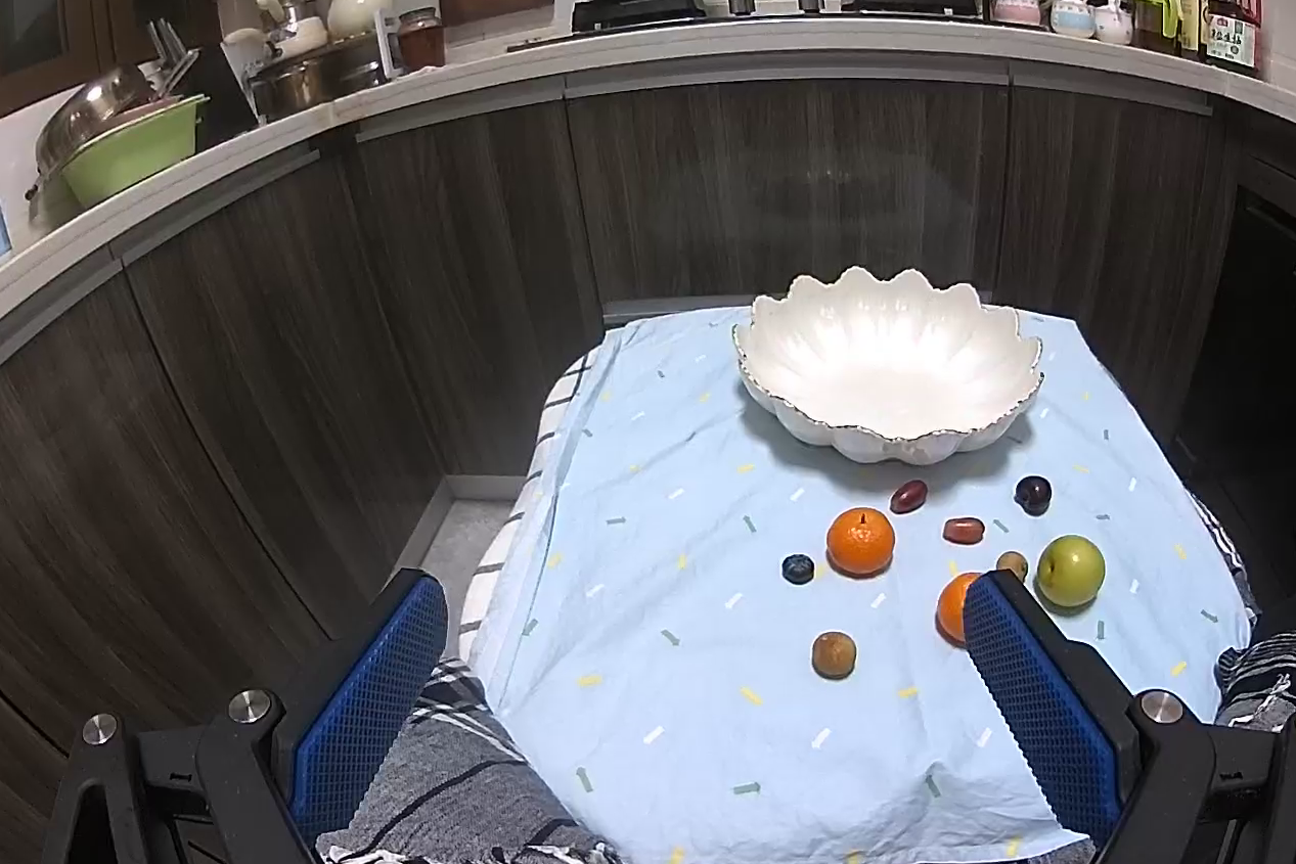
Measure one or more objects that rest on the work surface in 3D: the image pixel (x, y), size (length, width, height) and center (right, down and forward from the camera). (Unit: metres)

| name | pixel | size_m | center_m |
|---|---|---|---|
| green apple | [1070, 572] | [0.047, 0.033, 0.039] | [0.275, 0.103, 0.340] |

